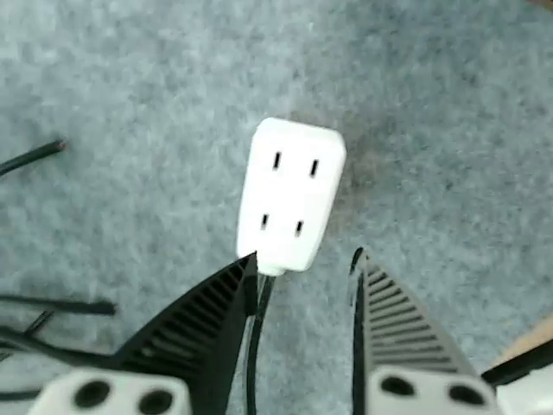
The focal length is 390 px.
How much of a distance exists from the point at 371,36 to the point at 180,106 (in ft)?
0.222

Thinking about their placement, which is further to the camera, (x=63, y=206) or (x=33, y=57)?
(x=63, y=206)

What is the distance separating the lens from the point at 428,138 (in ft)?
0.444

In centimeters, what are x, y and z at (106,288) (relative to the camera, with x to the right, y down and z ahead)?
(-7.4, 3.5, 17.1)

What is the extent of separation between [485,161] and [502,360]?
0.304 ft

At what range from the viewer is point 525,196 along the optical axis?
14.1 cm

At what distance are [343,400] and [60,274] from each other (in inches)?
5.57

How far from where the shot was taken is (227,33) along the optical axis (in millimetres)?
127

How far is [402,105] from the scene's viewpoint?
0.132m

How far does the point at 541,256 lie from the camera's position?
0.490ft

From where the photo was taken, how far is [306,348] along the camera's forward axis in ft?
0.577

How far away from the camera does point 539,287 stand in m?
0.155

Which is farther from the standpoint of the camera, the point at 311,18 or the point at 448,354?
the point at 311,18

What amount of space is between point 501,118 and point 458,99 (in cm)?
1.6

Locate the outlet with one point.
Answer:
(289, 194)

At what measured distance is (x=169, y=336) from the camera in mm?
90

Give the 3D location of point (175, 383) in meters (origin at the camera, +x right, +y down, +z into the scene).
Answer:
(-0.019, 0.033, 0.074)
